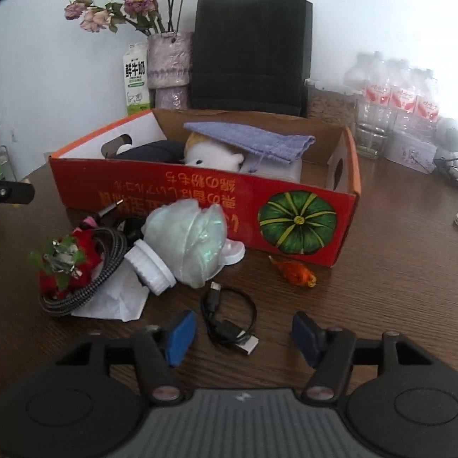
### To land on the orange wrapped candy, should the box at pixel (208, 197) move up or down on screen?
down

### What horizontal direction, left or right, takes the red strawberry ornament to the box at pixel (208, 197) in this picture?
right

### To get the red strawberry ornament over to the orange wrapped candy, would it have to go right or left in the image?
right

